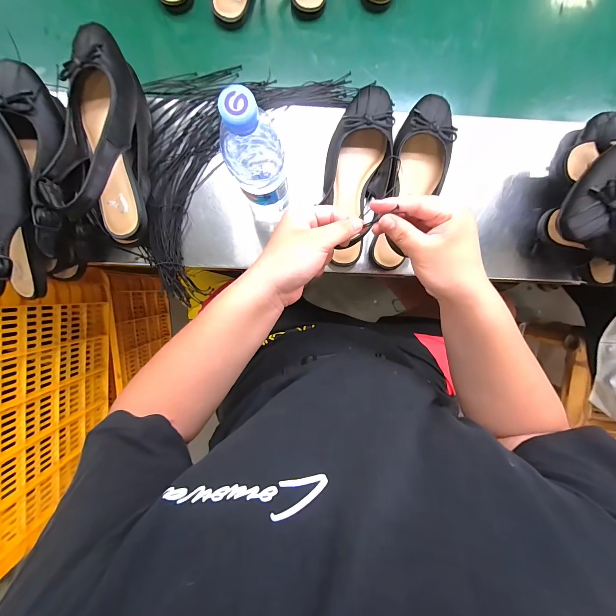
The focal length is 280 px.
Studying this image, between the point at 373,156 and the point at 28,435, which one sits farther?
the point at 28,435

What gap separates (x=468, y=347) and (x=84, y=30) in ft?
1.896

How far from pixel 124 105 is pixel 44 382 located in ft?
2.042

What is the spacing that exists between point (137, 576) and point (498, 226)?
22.18 inches

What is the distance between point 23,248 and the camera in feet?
1.131

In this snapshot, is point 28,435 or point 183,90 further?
point 28,435

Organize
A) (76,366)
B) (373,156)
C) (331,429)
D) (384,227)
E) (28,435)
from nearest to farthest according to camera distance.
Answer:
(331,429)
(384,227)
(373,156)
(28,435)
(76,366)

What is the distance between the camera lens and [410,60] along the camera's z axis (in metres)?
0.446

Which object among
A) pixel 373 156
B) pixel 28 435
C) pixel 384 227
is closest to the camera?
pixel 384 227

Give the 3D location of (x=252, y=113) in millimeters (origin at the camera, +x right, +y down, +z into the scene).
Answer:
(-46, -162, 235)

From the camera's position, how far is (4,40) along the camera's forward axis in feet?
1.272

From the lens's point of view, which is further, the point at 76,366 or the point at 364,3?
the point at 76,366

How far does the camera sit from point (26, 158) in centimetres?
32.7

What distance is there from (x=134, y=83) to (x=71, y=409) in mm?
750

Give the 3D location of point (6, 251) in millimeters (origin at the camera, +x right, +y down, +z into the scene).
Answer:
(-337, -63, 316)

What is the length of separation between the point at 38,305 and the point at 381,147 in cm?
73.8

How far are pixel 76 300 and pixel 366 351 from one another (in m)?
0.733

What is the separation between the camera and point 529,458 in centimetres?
30.8

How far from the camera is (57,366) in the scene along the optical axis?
66.0 centimetres

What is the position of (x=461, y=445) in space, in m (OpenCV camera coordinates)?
(0.145, 0.130, 0.267)

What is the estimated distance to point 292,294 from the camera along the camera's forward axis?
0.310m

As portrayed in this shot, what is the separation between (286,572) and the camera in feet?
0.479

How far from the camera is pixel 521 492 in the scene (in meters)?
0.214
